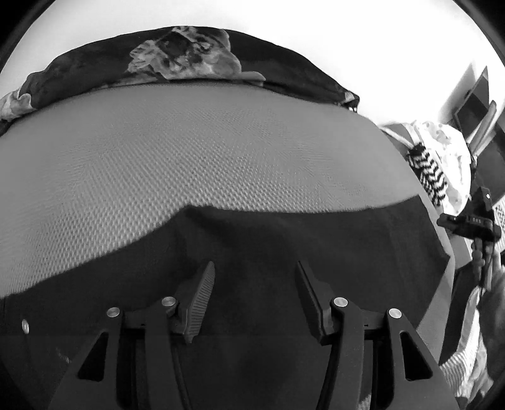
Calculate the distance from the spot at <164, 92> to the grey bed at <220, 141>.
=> Somewhere around 17.4 centimetres.
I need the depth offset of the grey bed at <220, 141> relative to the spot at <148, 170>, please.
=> Looks like 5.7 centimetres.
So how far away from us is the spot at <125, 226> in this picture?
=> It's roughly 14.2 centimetres from the lens.
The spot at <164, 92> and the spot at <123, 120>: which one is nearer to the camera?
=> The spot at <123, 120> is closer.
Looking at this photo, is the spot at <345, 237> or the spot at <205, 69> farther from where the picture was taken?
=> Probably the spot at <205, 69>.
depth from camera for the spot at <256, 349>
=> Depth: 11.4 centimetres.
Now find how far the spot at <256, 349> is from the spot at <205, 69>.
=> ~42.8 centimetres
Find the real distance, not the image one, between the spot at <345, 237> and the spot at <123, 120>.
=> Roughly 33.5 centimetres.
